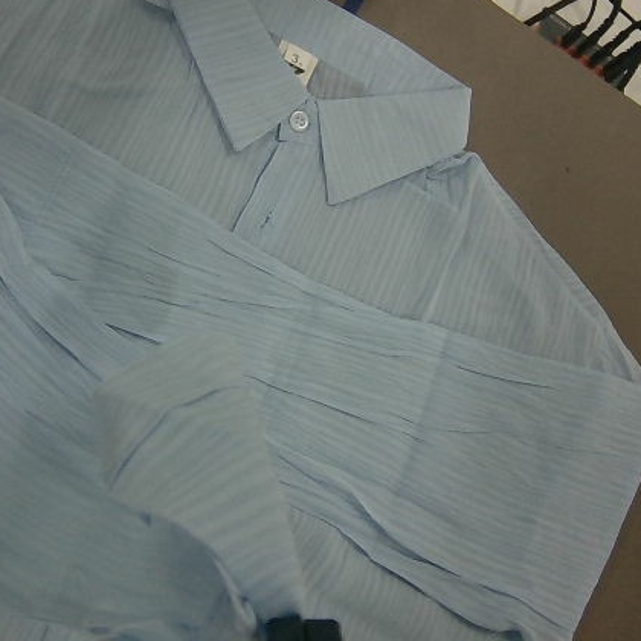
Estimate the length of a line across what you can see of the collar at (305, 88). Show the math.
Actual size ≈ 18.1 cm
Edges: (171, 10), (432, 163)
Size in the image = √((432 − 171)² + (163 − 10)²) = 303 px
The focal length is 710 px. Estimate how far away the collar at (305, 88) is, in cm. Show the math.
Distance from the camera = focal length × actual size ÷ size in the image = 710 × 18.1 ÷ 303 = 42.4 cm
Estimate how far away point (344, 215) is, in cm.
42.6
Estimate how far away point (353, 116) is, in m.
0.435
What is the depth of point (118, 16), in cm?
40.1
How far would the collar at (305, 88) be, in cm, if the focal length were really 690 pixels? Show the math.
Distance from the camera = focal length × actual size ÷ size in the image = 690 × 18.1 ÷ 303 = 41.2 cm
